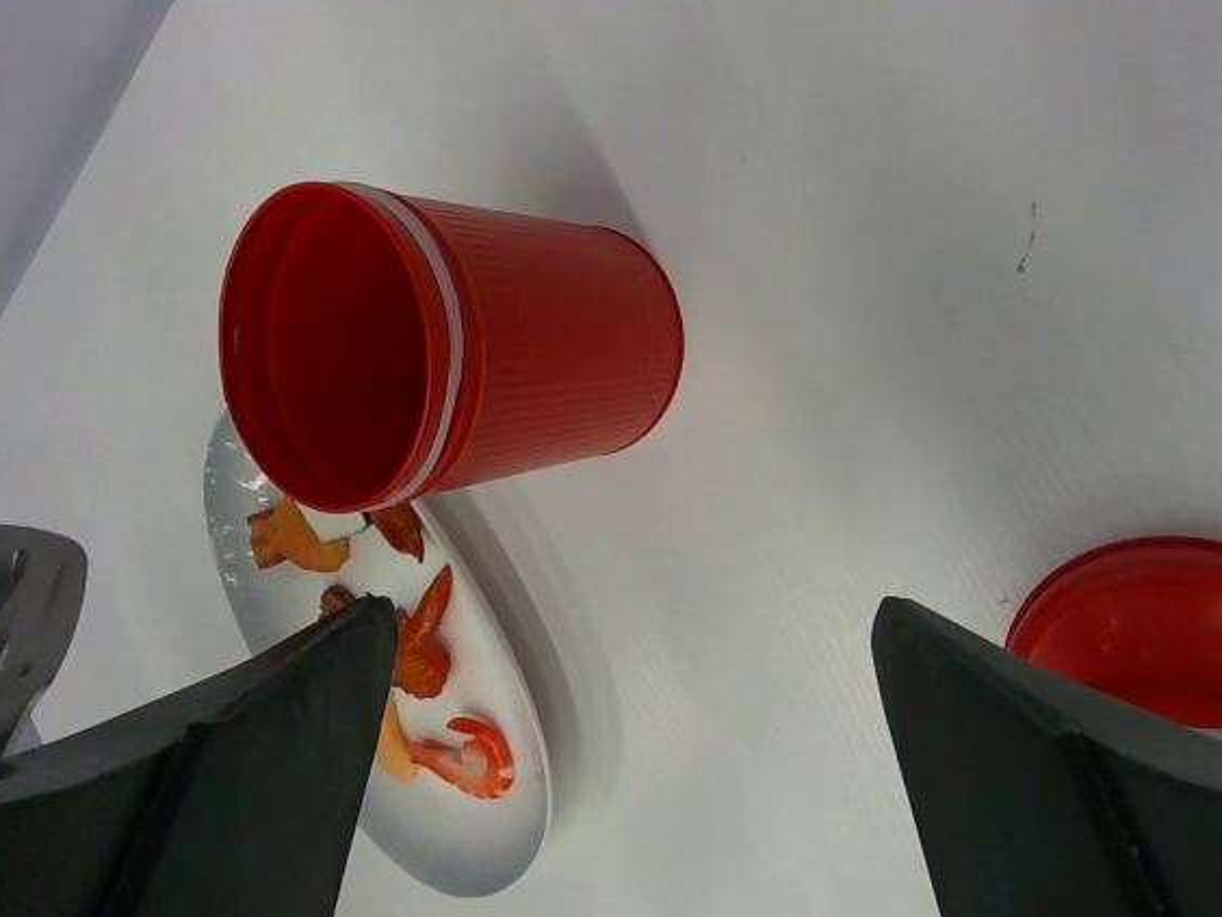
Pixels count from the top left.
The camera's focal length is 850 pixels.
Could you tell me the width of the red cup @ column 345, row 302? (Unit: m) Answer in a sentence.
The width of the red cup @ column 345, row 302 is 0.090 m.
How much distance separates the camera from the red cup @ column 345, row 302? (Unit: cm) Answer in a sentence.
The estimated depth of the red cup @ column 345, row 302 from the camera is 32.2 cm.
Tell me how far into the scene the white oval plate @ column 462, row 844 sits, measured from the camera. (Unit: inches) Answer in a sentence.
From the viewpoint of this photo, the white oval plate @ column 462, row 844 is 18.7 in away.
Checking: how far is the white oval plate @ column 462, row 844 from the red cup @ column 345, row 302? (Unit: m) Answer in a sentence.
The 3D distance between the white oval plate @ column 462, row 844 and the red cup @ column 345, row 302 comes to 0.309 m.
